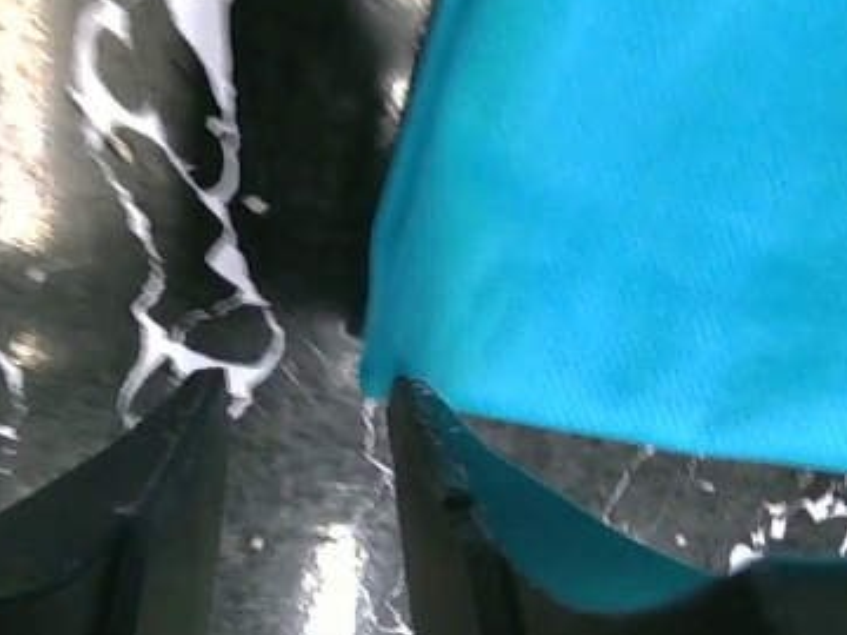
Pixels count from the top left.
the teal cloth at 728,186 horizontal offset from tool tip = Right 0.07 m
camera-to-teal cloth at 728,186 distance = 0.15 m
